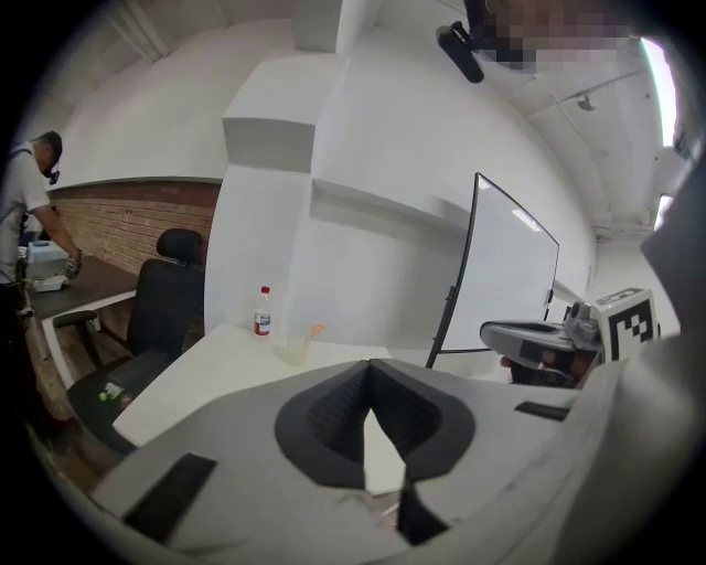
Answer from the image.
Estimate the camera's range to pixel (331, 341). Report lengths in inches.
roughly 33.2 in

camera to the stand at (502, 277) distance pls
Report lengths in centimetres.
roughly 66.7 cm

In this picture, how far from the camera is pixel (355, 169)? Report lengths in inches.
roughly 24.8 in

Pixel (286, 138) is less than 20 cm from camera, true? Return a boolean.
false

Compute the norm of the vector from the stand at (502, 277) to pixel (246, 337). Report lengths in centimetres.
roughly 115.6 cm

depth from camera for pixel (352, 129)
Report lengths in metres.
roughly 0.592 m

